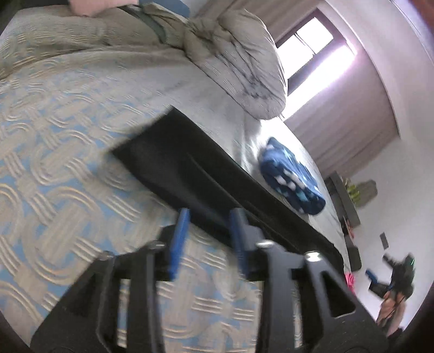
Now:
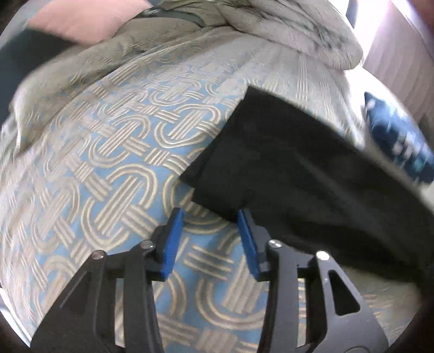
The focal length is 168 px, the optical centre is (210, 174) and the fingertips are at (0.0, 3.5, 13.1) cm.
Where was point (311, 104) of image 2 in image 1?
[214, 135]
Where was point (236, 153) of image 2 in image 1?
[154, 154]
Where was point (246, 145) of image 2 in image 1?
[162, 151]
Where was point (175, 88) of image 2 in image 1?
[120, 88]
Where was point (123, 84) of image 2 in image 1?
[85, 67]
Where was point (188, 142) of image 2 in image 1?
[119, 130]
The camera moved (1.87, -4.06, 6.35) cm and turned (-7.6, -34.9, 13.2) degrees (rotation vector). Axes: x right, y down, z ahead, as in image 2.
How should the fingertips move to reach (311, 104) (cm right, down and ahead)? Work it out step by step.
Match in image 1: (214, 135)
Lens distortion: too large to triangulate
Depth by eye ≈ 23.8 cm
Right of the camera ≈ 17.7 cm
Down from the camera ≈ -12.3 cm
Offset = (right, down, depth) − fingertips = (17.7, -12.3, 23.8) − (0.0, 3.5, 13.1) = (17.7, -15.8, 10.7) cm
Between the fingers? no
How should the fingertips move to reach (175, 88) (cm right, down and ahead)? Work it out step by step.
Match in image 1: (120, 88)
Lens distortion: too large to triangulate
Depth by eye ≈ 23.1 cm
Right of the camera ≈ -5.5 cm
Down from the camera ≈ -13.2 cm
Offset = (right, down, depth) − fingertips = (-5.5, -13.2, 23.1) − (0.0, 3.5, 13.1) = (-5.5, -16.7, 10.0) cm
Between the fingers? no
